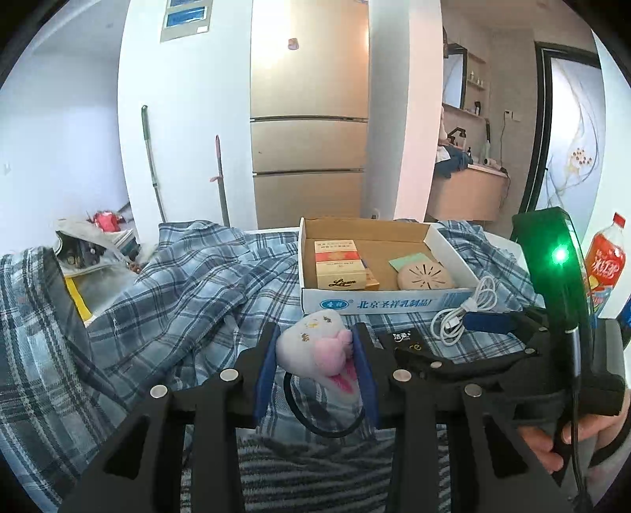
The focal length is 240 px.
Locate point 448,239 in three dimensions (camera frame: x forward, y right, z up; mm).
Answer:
(426, 263, 53)

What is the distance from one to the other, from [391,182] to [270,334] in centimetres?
141.5

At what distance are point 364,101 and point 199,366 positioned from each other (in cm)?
115.0

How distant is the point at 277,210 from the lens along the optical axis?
1.11 metres

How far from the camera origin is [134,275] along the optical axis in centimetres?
27.7

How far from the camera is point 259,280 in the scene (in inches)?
12.72

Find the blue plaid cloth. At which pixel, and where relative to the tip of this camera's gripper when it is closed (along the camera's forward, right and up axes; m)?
(189, 300), offset (0.129, -0.150, -0.005)

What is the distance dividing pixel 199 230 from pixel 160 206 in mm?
1389

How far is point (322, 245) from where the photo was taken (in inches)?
13.09

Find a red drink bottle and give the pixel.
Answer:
[605,260]

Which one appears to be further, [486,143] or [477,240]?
[486,143]

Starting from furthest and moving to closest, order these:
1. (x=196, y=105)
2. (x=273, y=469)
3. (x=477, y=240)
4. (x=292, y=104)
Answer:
(x=196, y=105) > (x=292, y=104) > (x=477, y=240) > (x=273, y=469)

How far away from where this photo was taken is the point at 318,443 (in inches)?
5.86

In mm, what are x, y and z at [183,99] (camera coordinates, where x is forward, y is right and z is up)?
(1062, -816, 1029)

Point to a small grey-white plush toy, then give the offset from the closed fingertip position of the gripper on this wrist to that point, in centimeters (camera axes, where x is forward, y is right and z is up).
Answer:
(311, 339), offset (-2.2, -0.2, 0.1)

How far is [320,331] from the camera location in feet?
0.37

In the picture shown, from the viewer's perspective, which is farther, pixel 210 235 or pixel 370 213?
pixel 370 213

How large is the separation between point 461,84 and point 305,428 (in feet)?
7.65

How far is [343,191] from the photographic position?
3.692 feet

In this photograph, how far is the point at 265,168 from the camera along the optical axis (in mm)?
992
